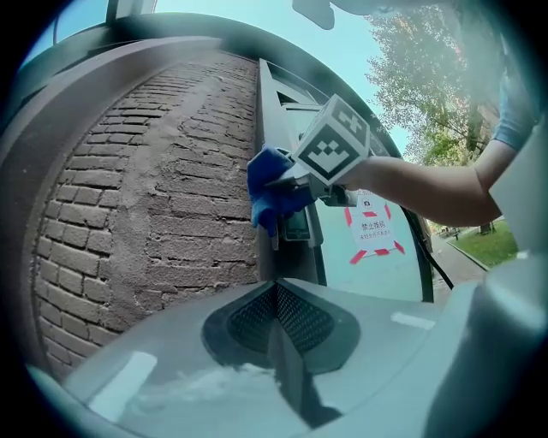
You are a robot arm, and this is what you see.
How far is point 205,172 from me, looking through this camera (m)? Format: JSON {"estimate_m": 0.398}
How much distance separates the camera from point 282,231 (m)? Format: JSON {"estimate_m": 0.293}
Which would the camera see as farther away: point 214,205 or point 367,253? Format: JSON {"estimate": "point 367,253"}
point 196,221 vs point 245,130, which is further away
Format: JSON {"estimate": "point 245,130"}
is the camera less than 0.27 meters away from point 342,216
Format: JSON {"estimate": false}
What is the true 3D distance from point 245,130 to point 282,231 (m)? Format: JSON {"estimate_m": 0.573}
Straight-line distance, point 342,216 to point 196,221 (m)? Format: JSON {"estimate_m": 0.624}
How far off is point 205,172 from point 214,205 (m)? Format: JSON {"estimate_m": 0.130}
